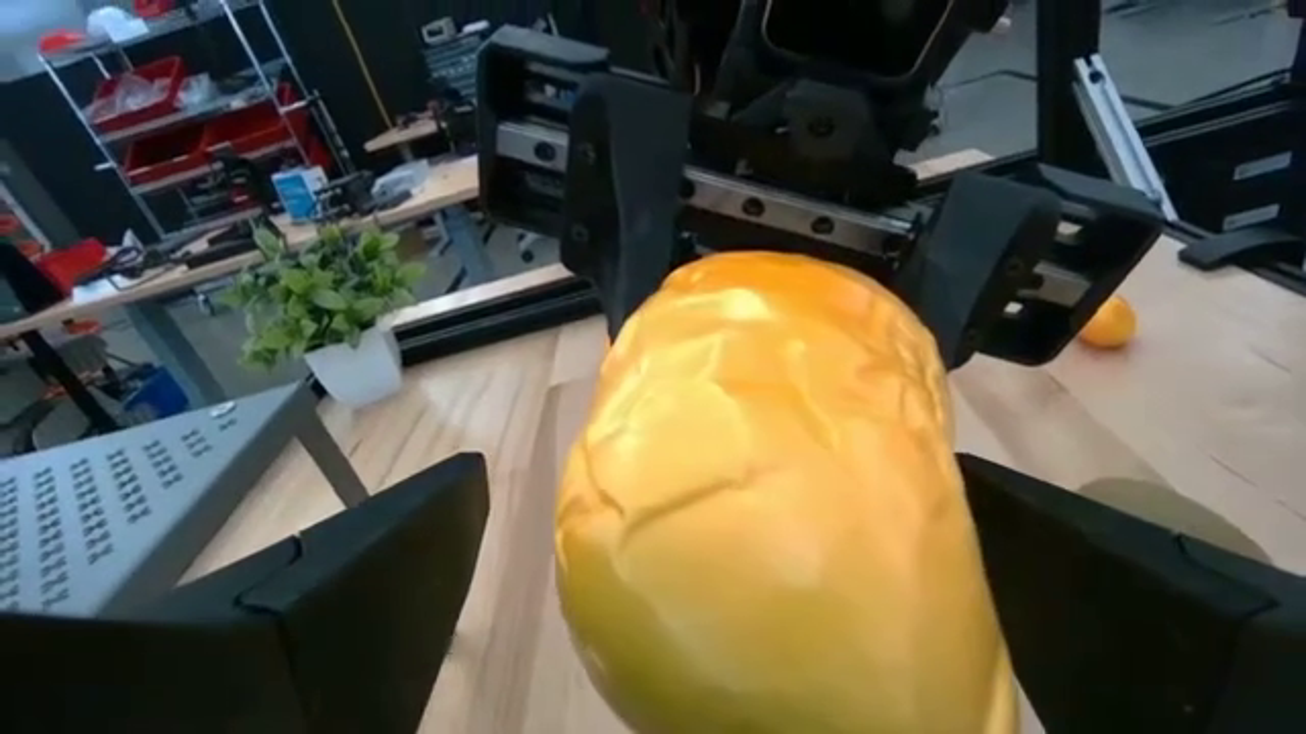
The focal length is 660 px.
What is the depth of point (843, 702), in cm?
6.6
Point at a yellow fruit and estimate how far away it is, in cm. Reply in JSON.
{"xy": [772, 590], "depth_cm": 6.8}
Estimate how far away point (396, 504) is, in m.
0.083
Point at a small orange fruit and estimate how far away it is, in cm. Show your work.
Position in the image: (1113, 325)
Endpoints: (1096, 345), (1129, 306)
Size in pixels = sqrt((1129 - 1096)**2 + (345 - 306)**2) = 51 px
Real size ~ 2.8 cm
Depth = focal length * real size / size in pixels = 660 * 2.8 / 51 = 36.2 cm
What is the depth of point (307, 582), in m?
0.063
